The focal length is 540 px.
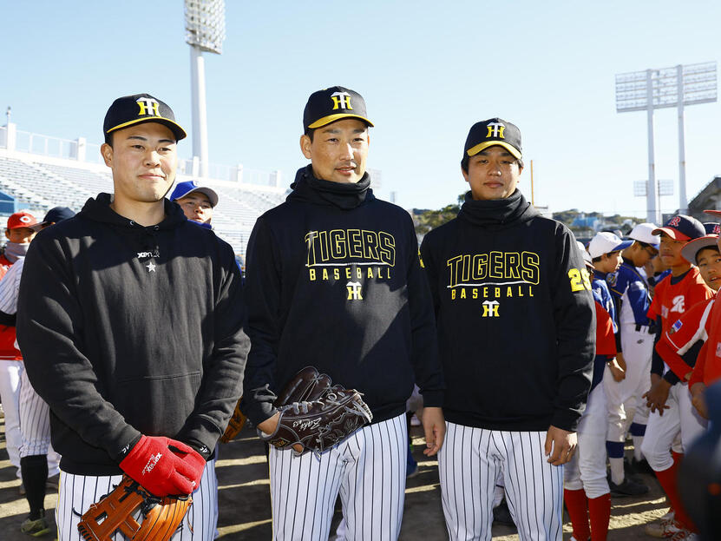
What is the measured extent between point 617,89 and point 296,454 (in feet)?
206

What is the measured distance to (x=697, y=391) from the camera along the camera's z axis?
3.05 meters

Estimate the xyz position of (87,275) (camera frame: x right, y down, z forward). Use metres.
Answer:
(-0.99, 0.02, 1.97)

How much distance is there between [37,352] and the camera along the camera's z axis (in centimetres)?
187

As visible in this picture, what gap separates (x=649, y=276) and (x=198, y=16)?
49.1m

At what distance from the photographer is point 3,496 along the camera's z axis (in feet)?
16.0

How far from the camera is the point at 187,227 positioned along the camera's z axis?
229 cm

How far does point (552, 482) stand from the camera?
253cm

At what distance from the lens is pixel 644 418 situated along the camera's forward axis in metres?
5.58

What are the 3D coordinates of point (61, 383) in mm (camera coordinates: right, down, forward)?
(-1011, 381, 1842)

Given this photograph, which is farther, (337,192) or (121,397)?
(337,192)

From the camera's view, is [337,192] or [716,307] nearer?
[337,192]

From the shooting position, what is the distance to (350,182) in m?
2.48

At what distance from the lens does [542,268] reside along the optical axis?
105 inches

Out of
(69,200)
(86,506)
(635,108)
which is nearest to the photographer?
(86,506)

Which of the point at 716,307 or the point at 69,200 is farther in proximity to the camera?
the point at 69,200

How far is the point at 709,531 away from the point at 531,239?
2168 mm

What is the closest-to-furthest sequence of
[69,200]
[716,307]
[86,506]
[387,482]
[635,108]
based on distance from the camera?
[86,506] < [387,482] < [716,307] < [69,200] < [635,108]

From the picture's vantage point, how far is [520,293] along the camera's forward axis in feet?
8.67

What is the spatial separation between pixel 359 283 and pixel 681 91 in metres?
62.8

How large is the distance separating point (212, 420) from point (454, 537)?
1354 mm

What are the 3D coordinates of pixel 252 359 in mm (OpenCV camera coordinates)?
(-459, 374, 2301)

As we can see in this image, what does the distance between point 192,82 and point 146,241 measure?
165 feet
